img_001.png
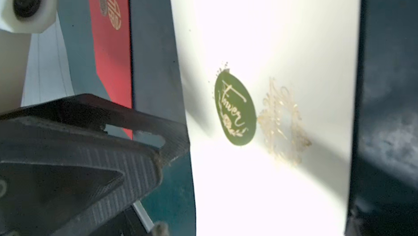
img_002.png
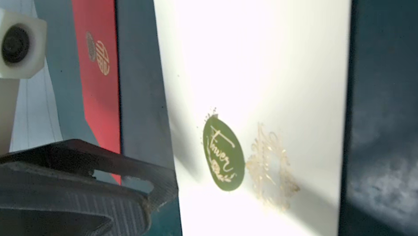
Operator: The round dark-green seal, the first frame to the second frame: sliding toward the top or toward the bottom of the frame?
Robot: toward the bottom
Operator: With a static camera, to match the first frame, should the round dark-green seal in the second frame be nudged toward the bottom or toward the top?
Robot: toward the top
